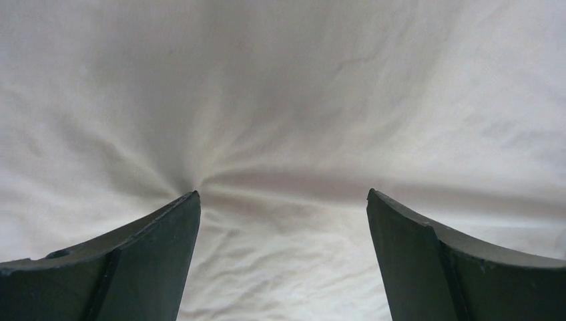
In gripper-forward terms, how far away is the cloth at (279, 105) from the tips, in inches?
Approximately 1.3 in.
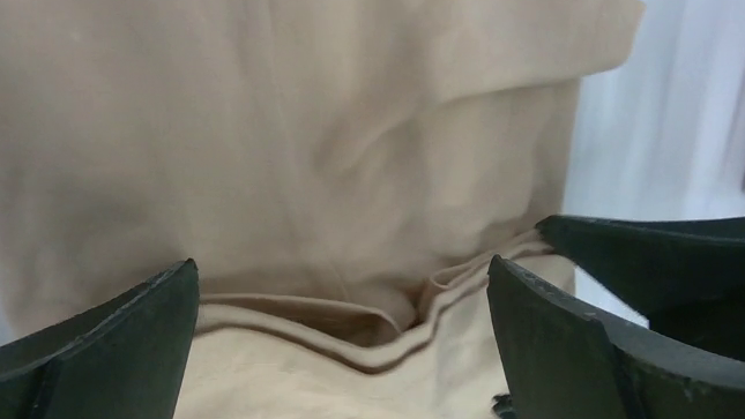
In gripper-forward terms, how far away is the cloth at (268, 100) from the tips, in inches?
Approximately 1.9 in.
